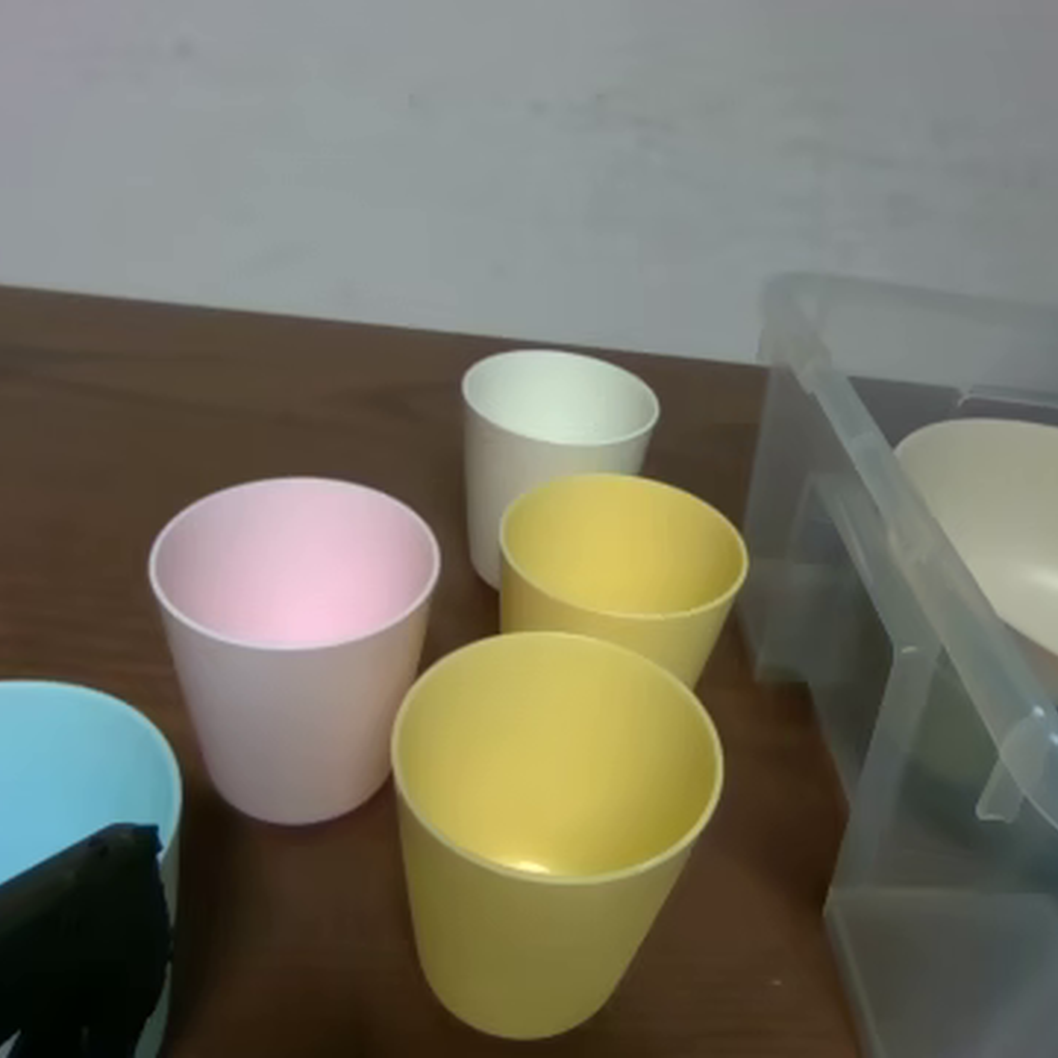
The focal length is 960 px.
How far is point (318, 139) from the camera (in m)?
0.536
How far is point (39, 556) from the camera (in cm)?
37.4
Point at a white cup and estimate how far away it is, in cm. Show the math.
Location: (559, 409)
Endpoints: (469, 470), (642, 463)
Size in the image = √((642 − 469)² + (470 − 463)²) = 173 px
Physical size ≈ 6.6 cm
Depth = focal length × physical size / size in the image = 960 × 6.6 / 173 = 36.6 cm
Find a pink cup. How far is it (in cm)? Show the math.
Location: (292, 562)
Endpoints: (271, 480), (360, 803)
Size in the image = √((360 − 271)² + (803 − 480)²) = 335 px
Physical size ≈ 10.1 cm
Depth = focal length × physical size / size in the image = 960 × 10.1 / 335 = 28.9 cm
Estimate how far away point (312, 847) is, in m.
0.282
